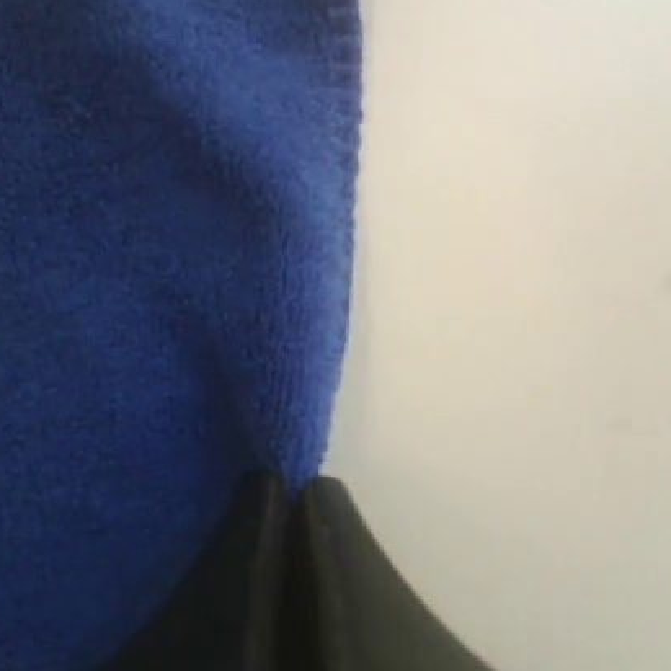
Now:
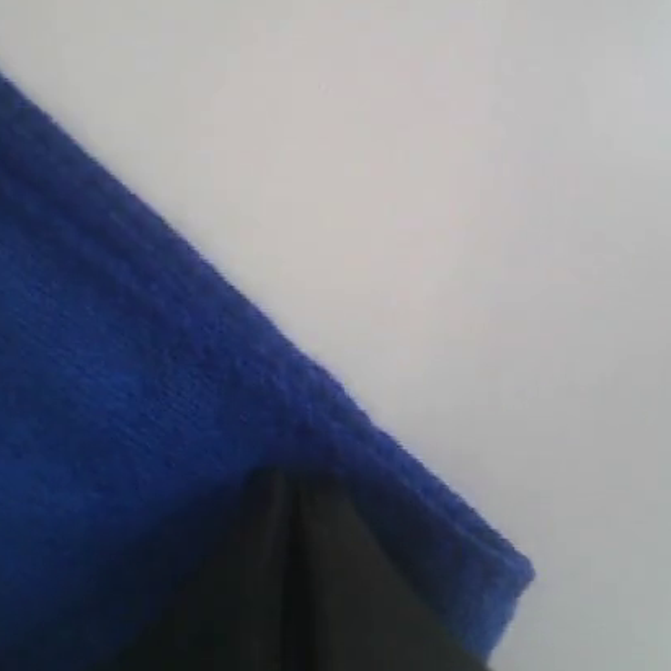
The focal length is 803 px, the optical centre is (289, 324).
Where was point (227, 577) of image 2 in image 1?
on the gripper
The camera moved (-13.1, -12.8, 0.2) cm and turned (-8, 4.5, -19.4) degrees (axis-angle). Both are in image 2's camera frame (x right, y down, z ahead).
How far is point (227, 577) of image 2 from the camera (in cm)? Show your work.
Same point in image 1: it moves with the camera, so can't triangulate
Depth by eye: about 8.7 cm
